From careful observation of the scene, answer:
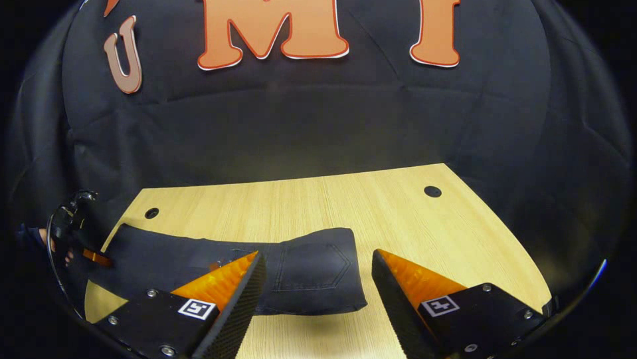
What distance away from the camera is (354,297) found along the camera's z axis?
0.295 meters

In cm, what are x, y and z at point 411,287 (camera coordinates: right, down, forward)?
(5.0, 6.7, 9.3)

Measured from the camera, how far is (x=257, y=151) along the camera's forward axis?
56.6 cm

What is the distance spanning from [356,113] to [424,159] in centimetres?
30.8

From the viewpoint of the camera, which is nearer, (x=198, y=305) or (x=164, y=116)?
(x=198, y=305)

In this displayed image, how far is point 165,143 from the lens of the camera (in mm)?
519

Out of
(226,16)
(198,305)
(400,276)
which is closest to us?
(198,305)

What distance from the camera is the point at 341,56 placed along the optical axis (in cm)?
39.3

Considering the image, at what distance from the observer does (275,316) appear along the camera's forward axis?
0.287m

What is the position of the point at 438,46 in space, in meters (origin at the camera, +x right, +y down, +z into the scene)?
(0.303, -0.367, 0.363)

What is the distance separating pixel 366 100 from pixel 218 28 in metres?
0.410

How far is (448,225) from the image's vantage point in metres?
0.443

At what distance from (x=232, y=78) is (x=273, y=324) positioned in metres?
0.576

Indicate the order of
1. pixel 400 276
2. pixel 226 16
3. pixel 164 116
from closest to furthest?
pixel 400 276 → pixel 226 16 → pixel 164 116

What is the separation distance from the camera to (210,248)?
407 mm

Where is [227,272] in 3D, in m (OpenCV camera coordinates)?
(-0.055, 0.067, 0.111)

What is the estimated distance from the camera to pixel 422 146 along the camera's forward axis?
23.43 inches

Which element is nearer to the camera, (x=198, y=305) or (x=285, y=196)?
(x=198, y=305)

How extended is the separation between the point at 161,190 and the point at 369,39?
82.5 centimetres

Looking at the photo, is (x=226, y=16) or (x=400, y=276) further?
(x=226, y=16)

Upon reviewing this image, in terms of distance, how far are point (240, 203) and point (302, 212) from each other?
179mm

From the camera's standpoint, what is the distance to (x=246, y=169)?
0.606 meters

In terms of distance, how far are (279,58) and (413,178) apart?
544mm
